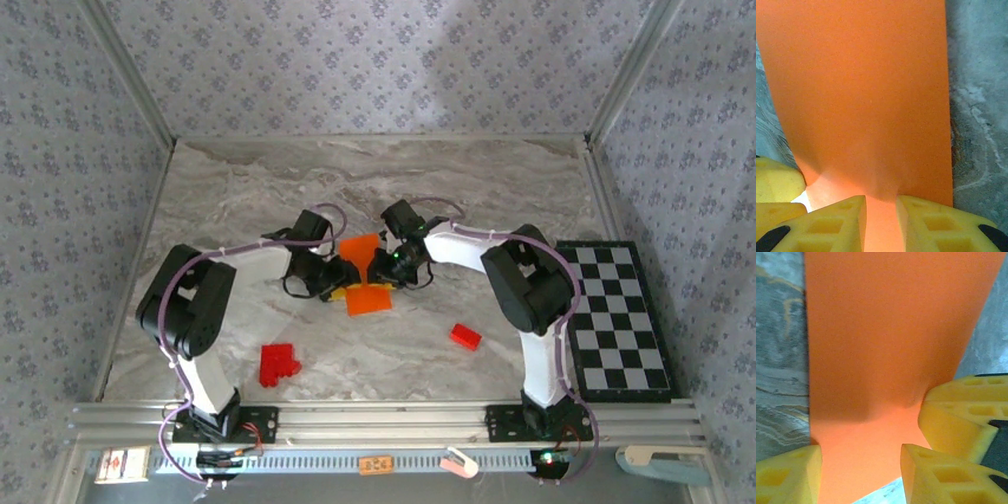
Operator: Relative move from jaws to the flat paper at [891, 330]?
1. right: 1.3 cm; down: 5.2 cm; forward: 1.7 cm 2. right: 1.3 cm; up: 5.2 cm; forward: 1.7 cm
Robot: 2.
